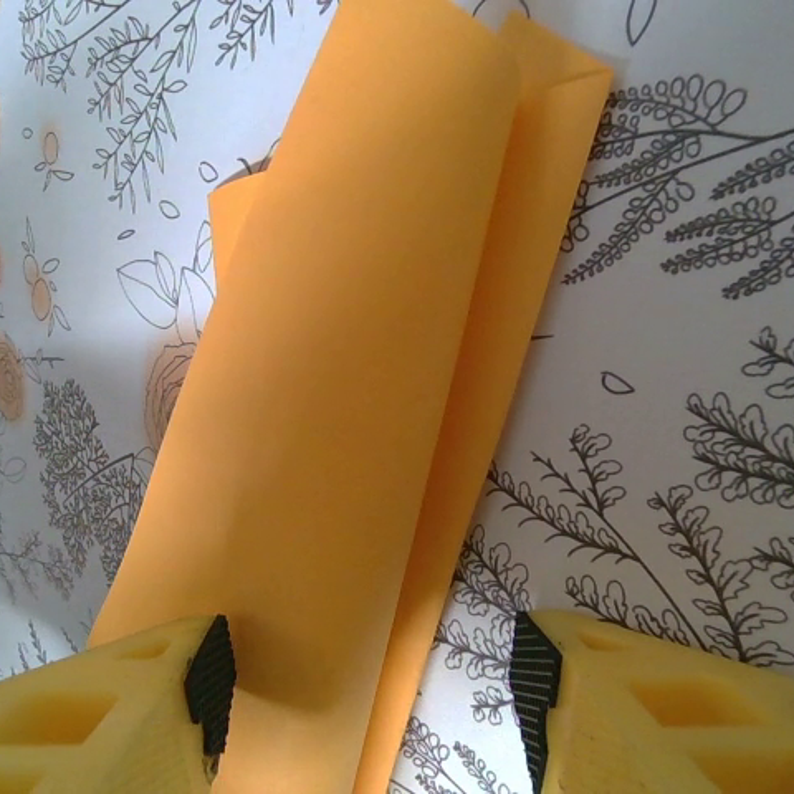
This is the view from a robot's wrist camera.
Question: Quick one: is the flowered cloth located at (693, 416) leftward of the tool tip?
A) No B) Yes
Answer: A

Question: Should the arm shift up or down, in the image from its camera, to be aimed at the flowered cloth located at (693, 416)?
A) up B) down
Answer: A

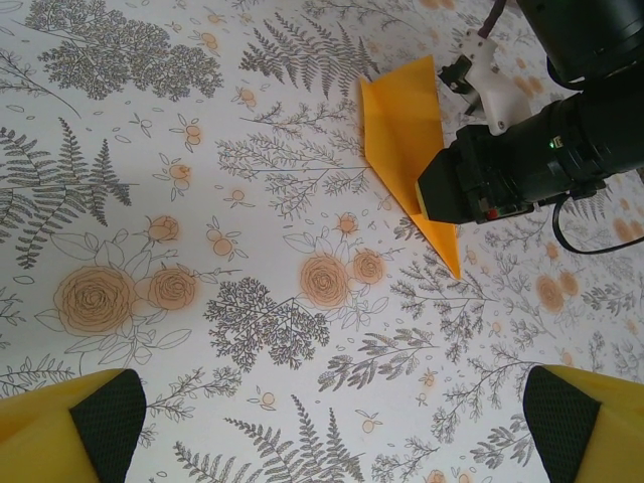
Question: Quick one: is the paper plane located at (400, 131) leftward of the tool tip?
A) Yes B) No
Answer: B

